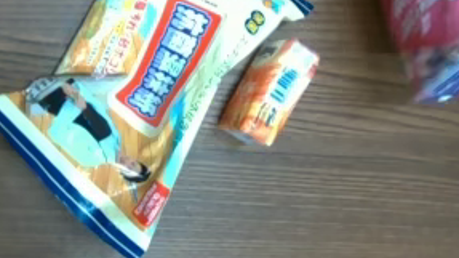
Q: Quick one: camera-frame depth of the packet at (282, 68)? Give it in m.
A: 0.359 meters
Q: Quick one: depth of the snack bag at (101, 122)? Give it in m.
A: 0.335 meters
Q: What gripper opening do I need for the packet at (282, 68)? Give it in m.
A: 0.042 meters
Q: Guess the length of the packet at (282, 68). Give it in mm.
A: 79 millimeters
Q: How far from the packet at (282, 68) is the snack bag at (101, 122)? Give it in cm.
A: 12.9 centimeters
